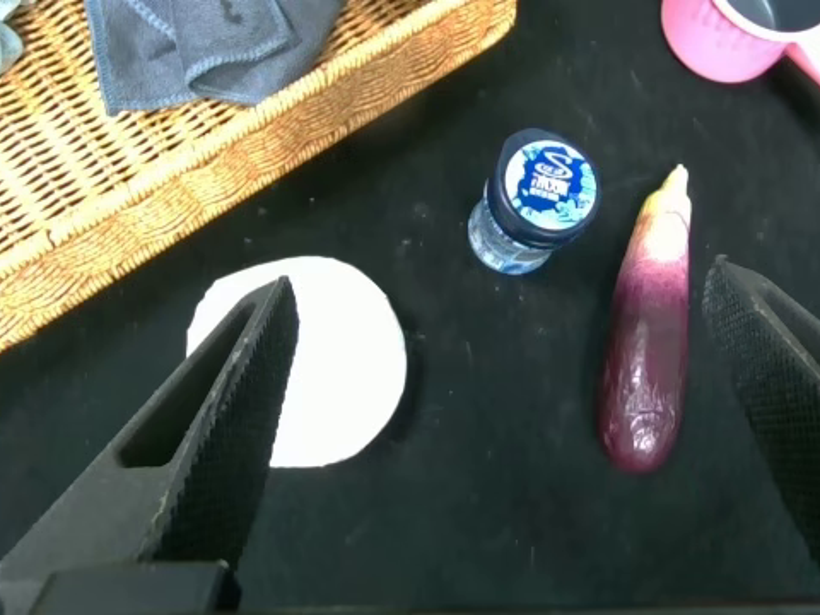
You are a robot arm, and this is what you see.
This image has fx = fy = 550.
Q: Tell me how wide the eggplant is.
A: 0.036 m
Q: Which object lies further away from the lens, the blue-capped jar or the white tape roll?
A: The white tape roll
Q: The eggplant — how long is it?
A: 0.153 m
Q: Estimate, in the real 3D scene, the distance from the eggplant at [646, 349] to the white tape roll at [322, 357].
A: 0.158 m
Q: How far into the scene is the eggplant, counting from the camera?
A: 0.268 m
